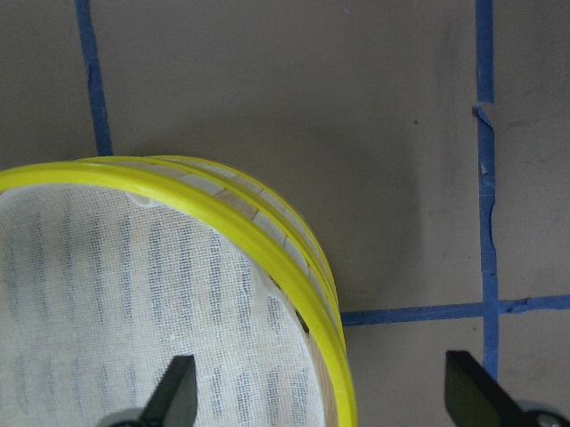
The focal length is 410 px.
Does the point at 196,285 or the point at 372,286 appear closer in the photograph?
the point at 196,285

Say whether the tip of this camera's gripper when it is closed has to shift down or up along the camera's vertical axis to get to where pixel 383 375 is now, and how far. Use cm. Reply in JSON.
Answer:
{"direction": "down", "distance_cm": 5.5}

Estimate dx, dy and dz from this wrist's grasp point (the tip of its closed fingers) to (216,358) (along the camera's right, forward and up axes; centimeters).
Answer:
(-4.4, 3.0, -0.9)

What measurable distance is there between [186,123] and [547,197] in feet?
0.765

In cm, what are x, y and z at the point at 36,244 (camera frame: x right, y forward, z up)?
(-11.3, 18.6, -1.4)

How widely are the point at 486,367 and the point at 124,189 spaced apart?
262mm

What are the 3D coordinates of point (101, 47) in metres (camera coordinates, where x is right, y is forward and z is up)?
(-0.116, 0.258, 0.104)

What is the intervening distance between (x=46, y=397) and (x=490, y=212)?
0.269 meters

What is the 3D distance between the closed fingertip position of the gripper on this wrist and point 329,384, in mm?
12

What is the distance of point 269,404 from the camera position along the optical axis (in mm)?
192

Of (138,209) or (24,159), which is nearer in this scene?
(138,209)

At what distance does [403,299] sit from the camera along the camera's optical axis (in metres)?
0.276

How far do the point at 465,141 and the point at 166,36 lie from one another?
196mm

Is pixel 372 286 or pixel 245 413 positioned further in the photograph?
pixel 372 286

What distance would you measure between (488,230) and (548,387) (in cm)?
12.1

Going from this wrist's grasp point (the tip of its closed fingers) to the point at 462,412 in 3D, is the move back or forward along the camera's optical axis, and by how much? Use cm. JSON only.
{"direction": "back", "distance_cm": 2.8}

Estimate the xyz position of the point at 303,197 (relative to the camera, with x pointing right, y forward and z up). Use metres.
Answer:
(0.011, 0.268, 0.011)

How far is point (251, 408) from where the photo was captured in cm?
19.3

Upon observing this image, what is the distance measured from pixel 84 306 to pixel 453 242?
0.713 ft

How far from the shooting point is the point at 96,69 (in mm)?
260

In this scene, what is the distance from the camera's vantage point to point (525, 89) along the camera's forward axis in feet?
0.823

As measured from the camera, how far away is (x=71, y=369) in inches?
7.69

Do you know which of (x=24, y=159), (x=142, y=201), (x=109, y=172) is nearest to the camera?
(x=109, y=172)

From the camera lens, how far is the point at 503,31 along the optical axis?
24.6cm

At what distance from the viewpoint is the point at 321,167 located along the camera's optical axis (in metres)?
0.264

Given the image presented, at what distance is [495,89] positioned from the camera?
0.825 ft

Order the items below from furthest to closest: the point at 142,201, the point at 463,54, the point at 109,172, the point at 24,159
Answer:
the point at 24,159 > the point at 463,54 > the point at 142,201 > the point at 109,172
